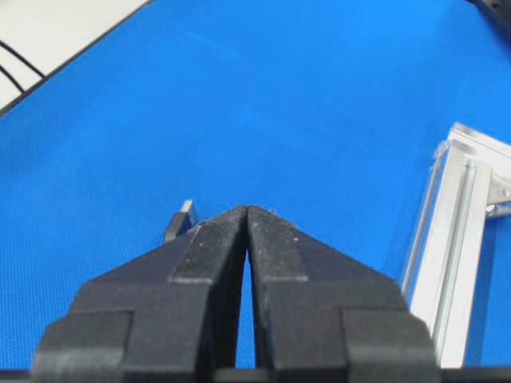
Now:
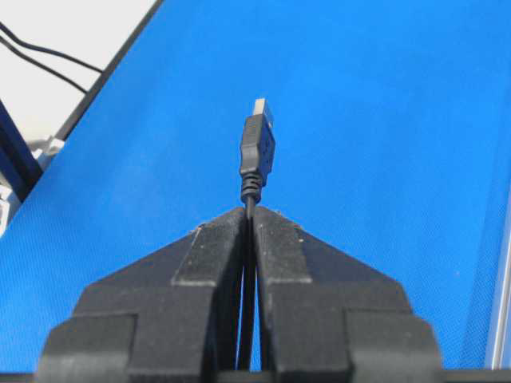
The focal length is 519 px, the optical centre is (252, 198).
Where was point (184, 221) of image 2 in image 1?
[93, 224]
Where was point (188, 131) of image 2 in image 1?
[116, 145]
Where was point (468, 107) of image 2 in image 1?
[379, 173]
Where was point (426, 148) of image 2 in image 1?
[337, 200]
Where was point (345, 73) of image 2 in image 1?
[274, 125]
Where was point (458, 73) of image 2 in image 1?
[375, 143]
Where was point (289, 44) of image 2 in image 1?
[228, 91]
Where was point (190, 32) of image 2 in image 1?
[138, 63]
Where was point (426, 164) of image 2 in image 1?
[334, 214]
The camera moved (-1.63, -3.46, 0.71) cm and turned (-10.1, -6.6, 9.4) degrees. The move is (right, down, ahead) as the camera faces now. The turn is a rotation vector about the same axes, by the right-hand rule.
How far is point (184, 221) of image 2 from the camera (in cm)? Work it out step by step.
Same point in image 1: (93, 224)
Lens distortion: small
With the camera's turn undone = (93, 224) rotated by (10.1, 6.6, -9.4) degrees = (155, 153)
Parallax in y = 153 − 221 = -68 px
Pixels from centre = 153 − 198 = -45 px
Depth = (focal length × move down − pixels from centre × move ahead) / parallax = (519 × (-3.46) − (-45) × 0.71) / (-68) = (-1795.74 − (-31.95)) / (-68) = -1763.79 / (-68) = 25.9 cm
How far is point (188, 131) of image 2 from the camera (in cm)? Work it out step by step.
Same point in image 1: (116, 145)
Lens distortion: small
With the camera's turn undone = (116, 145) rotated by (10.1, 6.6, -9.4) degrees = (161, 71)
Parallax in y = 71 − 131 = -60 px
Pixels from centre = 71 − 198 = -127 px
Depth = (focal length × move down − pixels from centre × move ahead) / parallax = (519 × (-3.46) − (-127) × 0.71) / (-60) = (-1795.74 − (-90.17)) / (-60) = -1705.57 / (-60) = 28.4 cm
